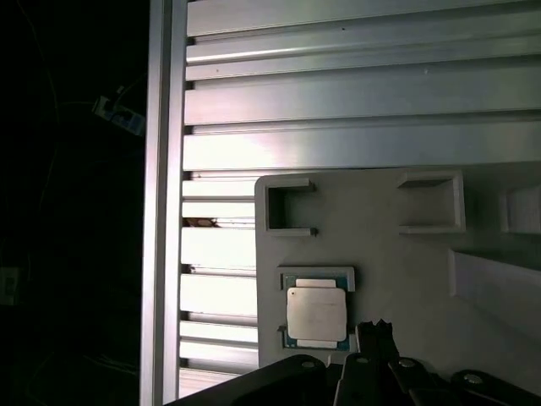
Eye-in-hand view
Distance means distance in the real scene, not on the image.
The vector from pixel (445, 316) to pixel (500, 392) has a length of 15.3 centimeters.
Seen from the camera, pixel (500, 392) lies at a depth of 8.9 centimeters.
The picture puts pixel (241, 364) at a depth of 26.7 centimeters.
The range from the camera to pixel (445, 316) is 22.9 centimeters.
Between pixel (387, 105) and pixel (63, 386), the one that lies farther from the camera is pixel (63, 386).
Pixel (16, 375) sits 121.0 centimeters from the camera.
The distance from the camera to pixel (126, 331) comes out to 110.7 centimeters.
